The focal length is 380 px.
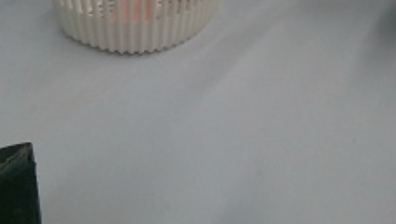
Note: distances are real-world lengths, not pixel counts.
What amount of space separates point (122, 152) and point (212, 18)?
15.4 cm

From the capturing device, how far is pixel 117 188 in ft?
0.695

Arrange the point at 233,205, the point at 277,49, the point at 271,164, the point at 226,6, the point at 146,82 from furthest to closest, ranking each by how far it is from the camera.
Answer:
the point at 226,6, the point at 277,49, the point at 146,82, the point at 271,164, the point at 233,205

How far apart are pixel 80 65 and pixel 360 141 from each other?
0.204 m

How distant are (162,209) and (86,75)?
4.74 inches

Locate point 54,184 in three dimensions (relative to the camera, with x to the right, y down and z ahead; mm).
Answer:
(-81, 41, 209)

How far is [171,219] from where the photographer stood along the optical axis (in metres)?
0.202

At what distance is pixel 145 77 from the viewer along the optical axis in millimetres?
276

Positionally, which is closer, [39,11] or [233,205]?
[233,205]

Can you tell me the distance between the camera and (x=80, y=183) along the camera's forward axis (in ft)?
0.694

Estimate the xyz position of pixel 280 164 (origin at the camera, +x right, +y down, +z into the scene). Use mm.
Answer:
(51, 33, 235)

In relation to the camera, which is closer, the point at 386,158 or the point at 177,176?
the point at 177,176

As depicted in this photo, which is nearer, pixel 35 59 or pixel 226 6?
pixel 35 59

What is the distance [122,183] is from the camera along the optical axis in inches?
8.44

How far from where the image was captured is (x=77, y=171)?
21.7 centimetres

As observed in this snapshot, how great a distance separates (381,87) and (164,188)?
0.621 feet

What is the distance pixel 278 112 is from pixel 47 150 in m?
0.155

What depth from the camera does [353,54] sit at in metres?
0.319

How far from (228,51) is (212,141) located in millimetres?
95

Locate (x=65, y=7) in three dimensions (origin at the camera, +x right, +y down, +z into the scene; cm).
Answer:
(-9.5, -7.4, 27.1)

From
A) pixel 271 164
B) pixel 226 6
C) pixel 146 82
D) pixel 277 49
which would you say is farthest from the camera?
pixel 226 6

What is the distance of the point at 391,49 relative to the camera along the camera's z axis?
331 mm

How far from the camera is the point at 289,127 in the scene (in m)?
0.257
